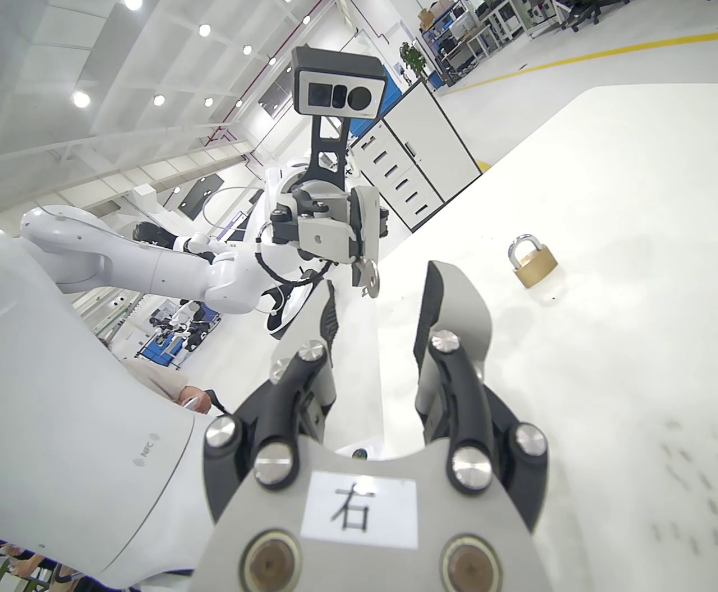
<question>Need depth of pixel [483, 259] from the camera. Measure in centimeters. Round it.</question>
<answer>Pixel [483, 259] sits about 40 centimeters away.</answer>
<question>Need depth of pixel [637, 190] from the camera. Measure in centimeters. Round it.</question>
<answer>Pixel [637, 190] sits about 28 centimeters away.</answer>
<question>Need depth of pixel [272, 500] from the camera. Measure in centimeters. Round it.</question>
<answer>Pixel [272, 500] sits about 5 centimeters away.</answer>
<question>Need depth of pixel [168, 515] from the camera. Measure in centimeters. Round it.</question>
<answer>Pixel [168, 515] sits about 28 centimeters away.</answer>
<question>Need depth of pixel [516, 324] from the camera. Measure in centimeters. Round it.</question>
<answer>Pixel [516, 324] sits about 29 centimeters away.</answer>
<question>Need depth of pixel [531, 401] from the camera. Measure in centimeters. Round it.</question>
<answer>Pixel [531, 401] sits about 23 centimeters away.</answer>
